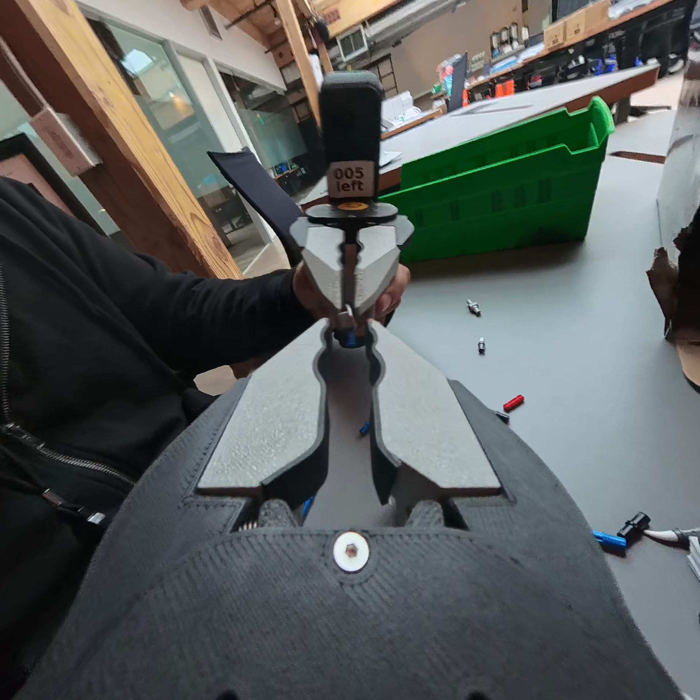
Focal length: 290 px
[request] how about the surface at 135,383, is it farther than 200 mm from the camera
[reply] Yes
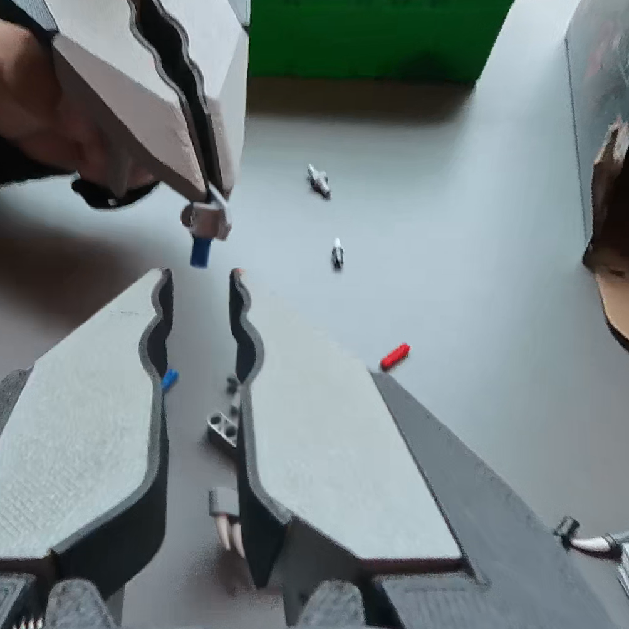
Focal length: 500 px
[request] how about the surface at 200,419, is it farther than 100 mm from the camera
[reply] Yes
